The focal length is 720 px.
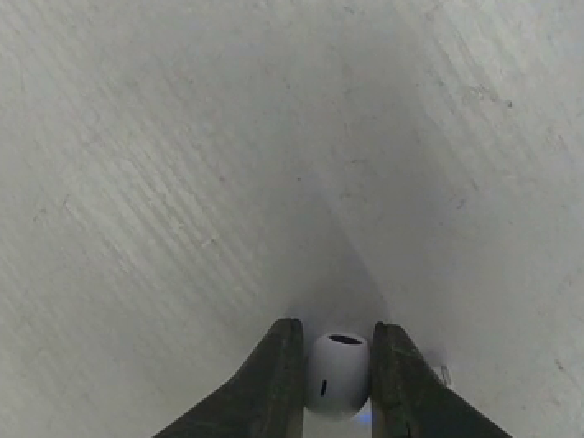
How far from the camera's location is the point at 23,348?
0.157 m

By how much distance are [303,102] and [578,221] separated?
0.060 m

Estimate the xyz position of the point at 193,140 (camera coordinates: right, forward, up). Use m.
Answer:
(-0.019, 0.143, 0.015)

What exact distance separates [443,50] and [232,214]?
0.052 meters

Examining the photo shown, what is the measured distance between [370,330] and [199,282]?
0.037 metres

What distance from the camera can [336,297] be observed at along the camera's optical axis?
149mm

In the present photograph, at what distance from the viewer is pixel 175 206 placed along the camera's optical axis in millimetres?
147

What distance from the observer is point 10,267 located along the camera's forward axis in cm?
15.3

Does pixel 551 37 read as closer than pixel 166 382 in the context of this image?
Yes

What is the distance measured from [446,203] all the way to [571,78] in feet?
0.111

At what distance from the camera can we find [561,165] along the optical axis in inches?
5.44

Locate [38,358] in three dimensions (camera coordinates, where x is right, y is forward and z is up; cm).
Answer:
(-5.4, 15.7, -3.0)

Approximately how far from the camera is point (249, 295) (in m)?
0.150

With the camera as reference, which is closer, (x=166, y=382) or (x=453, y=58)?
(x=453, y=58)

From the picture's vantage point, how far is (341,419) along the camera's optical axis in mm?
145

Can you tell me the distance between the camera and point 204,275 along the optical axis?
15.0 centimetres

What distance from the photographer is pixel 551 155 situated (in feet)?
0.452

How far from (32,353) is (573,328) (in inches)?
4.57

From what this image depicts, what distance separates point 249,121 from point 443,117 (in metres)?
0.038

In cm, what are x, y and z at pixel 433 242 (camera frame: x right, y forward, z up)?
(2.9, 14.4, -0.5)
